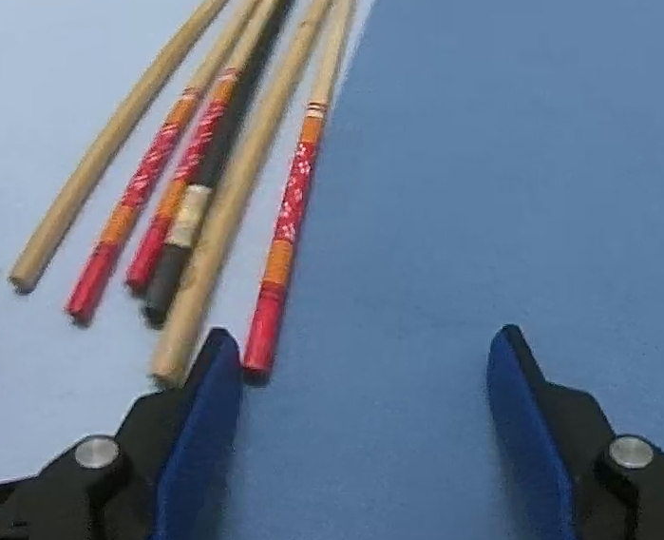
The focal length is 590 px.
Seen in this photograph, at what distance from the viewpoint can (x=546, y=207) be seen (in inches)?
5.86

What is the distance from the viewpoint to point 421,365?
0.127 m

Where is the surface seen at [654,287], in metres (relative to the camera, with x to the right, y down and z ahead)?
(0.081, 0.006, 0.131)

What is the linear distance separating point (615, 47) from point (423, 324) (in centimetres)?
13.9

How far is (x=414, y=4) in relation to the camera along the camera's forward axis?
8.40 inches

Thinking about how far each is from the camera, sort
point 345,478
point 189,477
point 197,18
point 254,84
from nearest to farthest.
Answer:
point 189,477 → point 345,478 → point 254,84 → point 197,18

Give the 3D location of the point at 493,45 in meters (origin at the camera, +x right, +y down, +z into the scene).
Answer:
(0.058, -0.080, 0.193)

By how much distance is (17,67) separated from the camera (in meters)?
0.220

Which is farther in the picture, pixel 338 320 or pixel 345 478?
pixel 338 320

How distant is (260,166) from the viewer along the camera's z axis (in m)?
0.168

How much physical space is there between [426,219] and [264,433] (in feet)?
0.226

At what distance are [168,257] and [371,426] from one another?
0.066m

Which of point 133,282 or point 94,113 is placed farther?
point 94,113

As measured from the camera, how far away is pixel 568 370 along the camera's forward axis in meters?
0.122

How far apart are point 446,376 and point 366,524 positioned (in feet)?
0.122

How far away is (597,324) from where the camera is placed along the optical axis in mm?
127

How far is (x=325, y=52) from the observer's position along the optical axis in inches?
7.61

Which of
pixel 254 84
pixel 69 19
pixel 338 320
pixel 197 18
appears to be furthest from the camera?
pixel 69 19

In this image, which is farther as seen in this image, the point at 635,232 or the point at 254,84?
the point at 254,84

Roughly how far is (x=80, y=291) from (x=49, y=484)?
0.251 ft

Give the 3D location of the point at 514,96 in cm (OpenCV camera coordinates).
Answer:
(5.9, -5.5, 17.6)

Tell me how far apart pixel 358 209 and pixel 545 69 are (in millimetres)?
89

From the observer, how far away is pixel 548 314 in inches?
5.14
